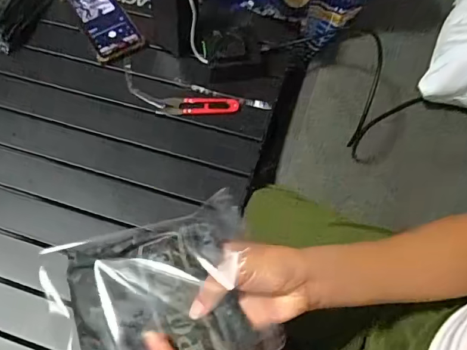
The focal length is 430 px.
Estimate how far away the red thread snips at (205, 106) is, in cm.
61.6
